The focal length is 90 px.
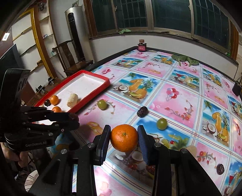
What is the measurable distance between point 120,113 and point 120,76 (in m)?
0.18

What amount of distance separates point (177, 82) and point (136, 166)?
29.1 centimetres

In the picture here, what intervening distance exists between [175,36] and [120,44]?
0.97 meters

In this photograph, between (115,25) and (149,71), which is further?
(115,25)

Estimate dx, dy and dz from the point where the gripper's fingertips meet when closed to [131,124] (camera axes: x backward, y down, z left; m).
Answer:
(-0.072, 0.009, -0.016)

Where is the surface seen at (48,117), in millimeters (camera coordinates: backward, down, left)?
(-141, 28, 152)

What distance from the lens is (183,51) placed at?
90.5 cm

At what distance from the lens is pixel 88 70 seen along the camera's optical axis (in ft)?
1.42

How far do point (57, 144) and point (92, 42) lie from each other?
2.22 m

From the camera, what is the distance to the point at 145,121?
0.20 metres

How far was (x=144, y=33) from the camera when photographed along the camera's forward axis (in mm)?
1049

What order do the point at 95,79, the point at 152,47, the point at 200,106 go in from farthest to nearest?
the point at 152,47 > the point at 95,79 > the point at 200,106

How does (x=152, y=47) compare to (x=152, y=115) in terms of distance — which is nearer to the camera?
(x=152, y=115)

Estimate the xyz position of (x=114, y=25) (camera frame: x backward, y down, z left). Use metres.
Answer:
(-1.279, -1.479, 0.171)

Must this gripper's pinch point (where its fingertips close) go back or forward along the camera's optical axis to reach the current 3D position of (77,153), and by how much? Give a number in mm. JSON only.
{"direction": "back", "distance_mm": 61}

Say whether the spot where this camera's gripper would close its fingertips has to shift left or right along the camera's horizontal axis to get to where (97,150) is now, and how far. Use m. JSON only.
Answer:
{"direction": "left", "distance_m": 0.025}

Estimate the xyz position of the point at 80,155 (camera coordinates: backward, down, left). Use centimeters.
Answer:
(-6.1, 4.3, 3.5)

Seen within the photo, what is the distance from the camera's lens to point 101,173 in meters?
0.13

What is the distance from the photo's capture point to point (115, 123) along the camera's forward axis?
8.17 inches

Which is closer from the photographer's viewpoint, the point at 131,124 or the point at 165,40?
the point at 131,124

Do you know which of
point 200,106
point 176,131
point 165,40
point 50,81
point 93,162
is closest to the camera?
point 93,162

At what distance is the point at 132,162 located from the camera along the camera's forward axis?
144 millimetres

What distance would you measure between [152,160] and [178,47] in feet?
4.50

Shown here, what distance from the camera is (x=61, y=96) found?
0.31 metres

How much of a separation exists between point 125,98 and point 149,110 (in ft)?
0.26

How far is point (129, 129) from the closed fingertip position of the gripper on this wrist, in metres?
0.02

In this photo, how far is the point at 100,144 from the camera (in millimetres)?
81
